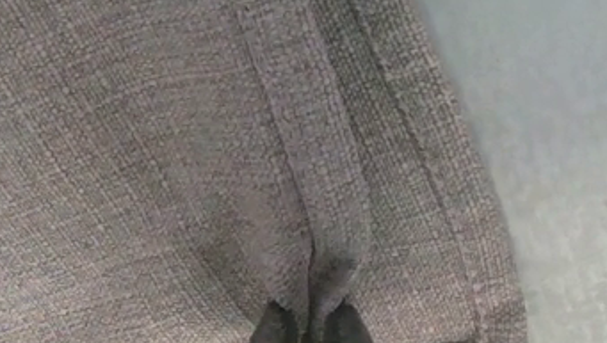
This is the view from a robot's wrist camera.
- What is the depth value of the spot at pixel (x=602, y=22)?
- 12.4 centimetres
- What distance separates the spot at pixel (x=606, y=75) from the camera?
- 12.9 centimetres
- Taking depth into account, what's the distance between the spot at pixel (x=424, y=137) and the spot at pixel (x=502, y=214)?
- 2.5 centimetres
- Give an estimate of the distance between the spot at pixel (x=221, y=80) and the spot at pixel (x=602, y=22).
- 6.2 centimetres
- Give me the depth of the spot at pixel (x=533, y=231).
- 14.4 centimetres
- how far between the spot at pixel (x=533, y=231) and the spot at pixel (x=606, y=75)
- 3.2 centimetres
